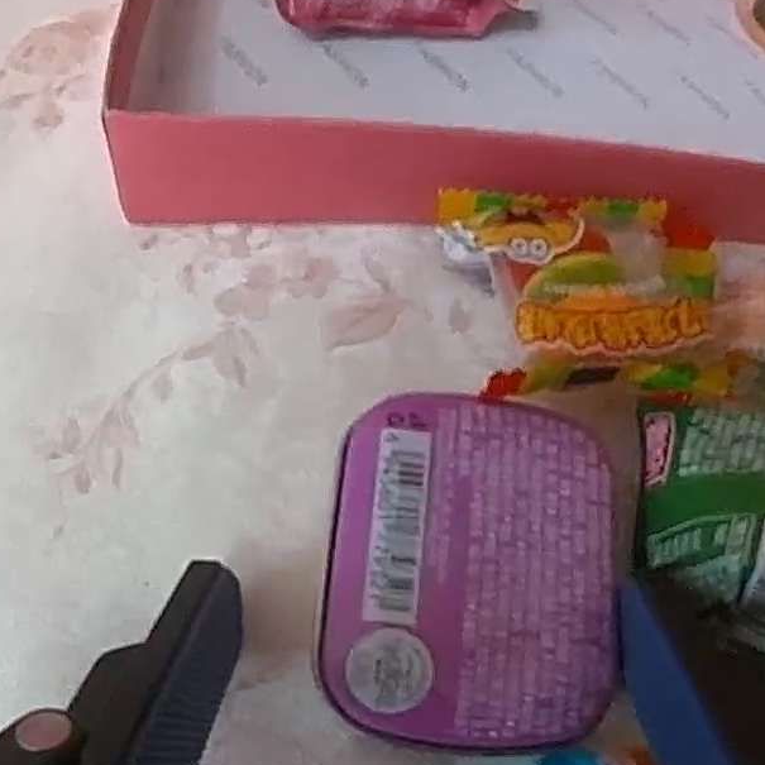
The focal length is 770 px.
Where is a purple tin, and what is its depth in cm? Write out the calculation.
Location: (471, 553)
Edge pixels: (328, 555), (613, 593)
Size in pixels = √((613 - 328)² + (593 - 555)²) = 288 px
Physical size ≈ 4.3 cm
Depth = focal length × physical size / size in pixels = 770 × 4.3 / 288 = 11.5 cm
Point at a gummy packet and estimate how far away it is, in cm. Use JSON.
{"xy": [597, 278], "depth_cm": 13.9}
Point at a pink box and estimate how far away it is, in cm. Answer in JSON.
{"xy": [632, 90], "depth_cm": 20.6}
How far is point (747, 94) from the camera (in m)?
0.216
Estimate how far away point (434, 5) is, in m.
0.191
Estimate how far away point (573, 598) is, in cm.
11.1
